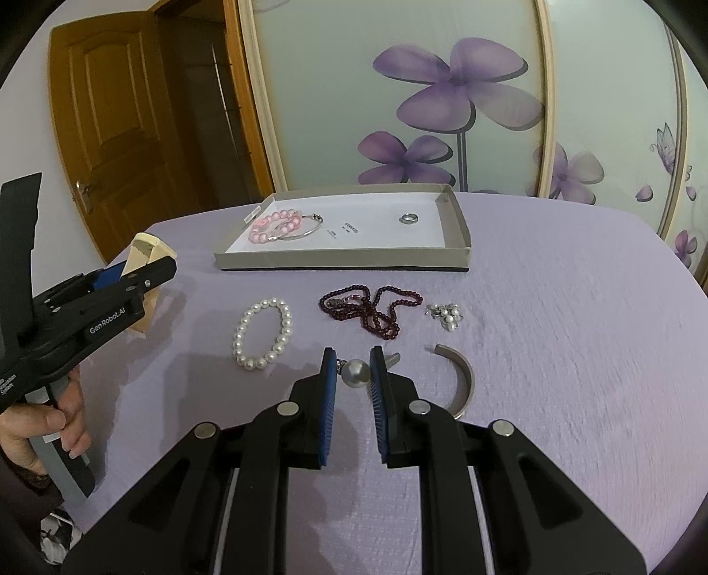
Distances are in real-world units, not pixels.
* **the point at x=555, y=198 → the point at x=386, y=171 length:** 23.0 inches
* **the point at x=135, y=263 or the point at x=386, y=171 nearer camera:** the point at x=135, y=263
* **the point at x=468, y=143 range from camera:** 25.0 inches
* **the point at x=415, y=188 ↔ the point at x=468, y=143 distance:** 16.2 inches
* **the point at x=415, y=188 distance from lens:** 15.6 inches
